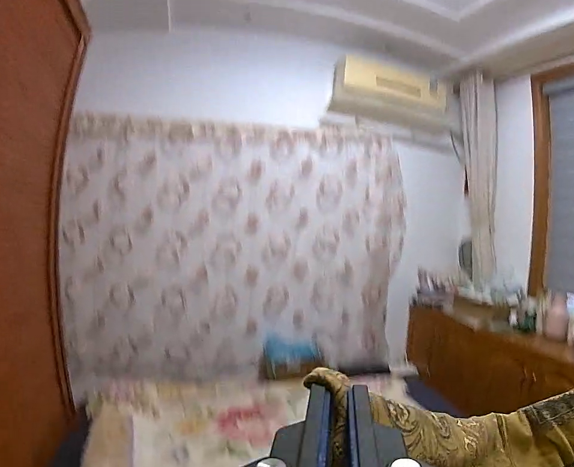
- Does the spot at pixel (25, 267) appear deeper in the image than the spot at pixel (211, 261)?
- No
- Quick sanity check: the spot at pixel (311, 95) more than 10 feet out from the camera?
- No
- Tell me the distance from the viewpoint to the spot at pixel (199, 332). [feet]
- About 6.8 feet
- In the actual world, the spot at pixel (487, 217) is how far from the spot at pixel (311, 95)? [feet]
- About 4.6 feet
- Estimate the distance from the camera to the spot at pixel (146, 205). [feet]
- About 6.6 feet
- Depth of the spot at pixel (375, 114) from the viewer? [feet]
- About 7.4 feet
